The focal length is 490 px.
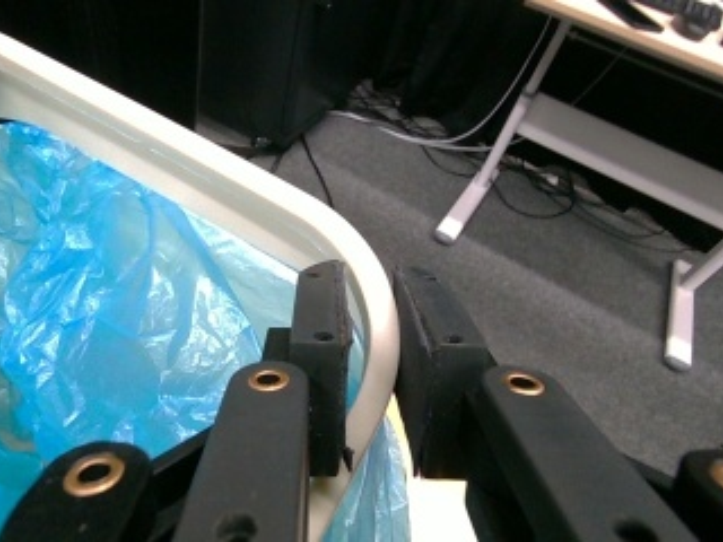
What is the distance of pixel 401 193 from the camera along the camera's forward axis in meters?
1.70

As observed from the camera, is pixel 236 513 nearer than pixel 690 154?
Yes

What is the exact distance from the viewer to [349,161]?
174.8 centimetres

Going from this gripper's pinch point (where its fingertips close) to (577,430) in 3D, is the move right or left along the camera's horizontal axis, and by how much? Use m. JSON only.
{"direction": "right", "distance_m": 0.027}

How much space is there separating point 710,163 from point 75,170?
6.053 ft

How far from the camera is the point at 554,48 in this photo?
1.42 m

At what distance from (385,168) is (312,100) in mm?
346

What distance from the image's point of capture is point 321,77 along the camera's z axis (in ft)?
5.27

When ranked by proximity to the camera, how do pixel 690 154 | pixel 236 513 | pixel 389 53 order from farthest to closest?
pixel 389 53, pixel 690 154, pixel 236 513

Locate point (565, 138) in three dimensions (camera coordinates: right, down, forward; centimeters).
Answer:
(64.3, -41.9, 160.0)

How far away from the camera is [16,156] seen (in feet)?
0.54

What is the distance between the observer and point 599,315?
4.964 feet

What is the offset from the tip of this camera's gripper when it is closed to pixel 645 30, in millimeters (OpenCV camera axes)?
(564, -488, 906)

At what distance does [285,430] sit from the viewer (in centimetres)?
6.0

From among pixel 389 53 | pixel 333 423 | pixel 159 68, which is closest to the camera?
pixel 333 423

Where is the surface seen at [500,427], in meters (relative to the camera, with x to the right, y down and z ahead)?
(0.018, 0.021, 0.066)

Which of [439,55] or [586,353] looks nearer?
[586,353]

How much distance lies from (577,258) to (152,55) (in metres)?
1.44

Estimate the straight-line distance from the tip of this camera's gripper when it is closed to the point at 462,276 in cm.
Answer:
140.9

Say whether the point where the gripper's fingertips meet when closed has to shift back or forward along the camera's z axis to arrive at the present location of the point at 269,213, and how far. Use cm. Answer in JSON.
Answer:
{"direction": "forward", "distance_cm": 2.7}

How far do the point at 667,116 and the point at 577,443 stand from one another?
6.028 feet

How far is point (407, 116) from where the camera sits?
201.2 cm

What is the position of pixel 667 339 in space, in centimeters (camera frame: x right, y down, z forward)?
(87.9, 19.9, 148.0)

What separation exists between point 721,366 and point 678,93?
2.670ft

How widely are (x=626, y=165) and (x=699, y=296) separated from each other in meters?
0.51

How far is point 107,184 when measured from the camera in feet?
0.56

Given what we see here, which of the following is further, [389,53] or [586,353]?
[389,53]
